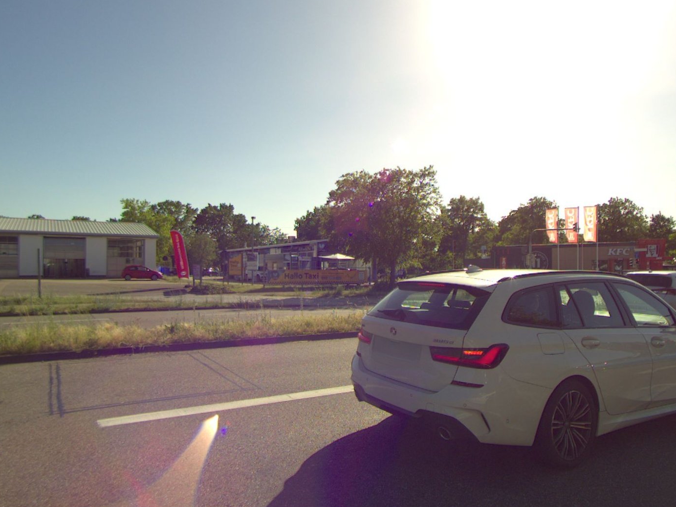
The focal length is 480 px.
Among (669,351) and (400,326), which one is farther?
(669,351)

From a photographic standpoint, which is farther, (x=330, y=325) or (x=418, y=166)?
(x=418, y=166)

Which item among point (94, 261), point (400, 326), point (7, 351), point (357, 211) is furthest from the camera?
point (94, 261)

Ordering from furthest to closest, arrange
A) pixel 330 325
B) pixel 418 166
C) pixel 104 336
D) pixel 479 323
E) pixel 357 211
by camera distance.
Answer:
1. pixel 418 166
2. pixel 357 211
3. pixel 330 325
4. pixel 104 336
5. pixel 479 323

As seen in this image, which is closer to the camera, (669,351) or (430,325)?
(430,325)

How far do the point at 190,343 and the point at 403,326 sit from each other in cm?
575

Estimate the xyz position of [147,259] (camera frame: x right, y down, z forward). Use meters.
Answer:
(-21.67, 0.65, 54.27)

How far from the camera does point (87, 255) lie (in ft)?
168

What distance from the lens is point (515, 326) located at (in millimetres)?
3571

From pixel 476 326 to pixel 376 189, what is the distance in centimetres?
2703

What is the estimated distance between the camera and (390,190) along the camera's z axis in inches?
1364

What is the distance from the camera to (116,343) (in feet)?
25.4

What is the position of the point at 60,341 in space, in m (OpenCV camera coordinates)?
(-4.41, 1.35, 7.52)

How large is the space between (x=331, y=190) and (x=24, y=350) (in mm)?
26031

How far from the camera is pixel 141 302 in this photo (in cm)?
1994

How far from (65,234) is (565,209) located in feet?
185

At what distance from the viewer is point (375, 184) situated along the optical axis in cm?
3280

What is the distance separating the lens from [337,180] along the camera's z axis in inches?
1332

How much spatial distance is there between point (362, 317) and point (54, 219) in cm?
6085

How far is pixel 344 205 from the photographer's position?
110 ft

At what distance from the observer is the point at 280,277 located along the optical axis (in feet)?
113

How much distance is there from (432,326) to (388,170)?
29107mm

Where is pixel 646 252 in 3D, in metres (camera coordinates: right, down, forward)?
(43.02, -0.10, 68.23)
